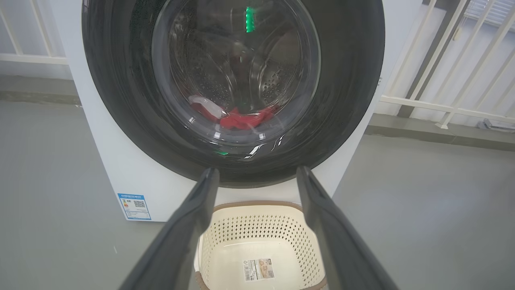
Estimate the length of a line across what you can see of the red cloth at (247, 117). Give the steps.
Real span ≈ 12.2 cm
Endpoints: (220, 119), (272, 117)
Span in the image = √((272 - 220)² + (119 - 117)²) = 52 px
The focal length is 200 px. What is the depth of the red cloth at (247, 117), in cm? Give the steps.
Distance = focal length × real span / span in the image = 200 × 12.2 / 52 = 46.9 cm
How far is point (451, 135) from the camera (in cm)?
117.6
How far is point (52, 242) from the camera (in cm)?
48.7
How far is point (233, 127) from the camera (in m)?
0.463
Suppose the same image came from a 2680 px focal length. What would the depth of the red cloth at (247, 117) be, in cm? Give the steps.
Distance = focal length × real span / span in the image = 2680 × 12.2 / 52 = 628.8 cm
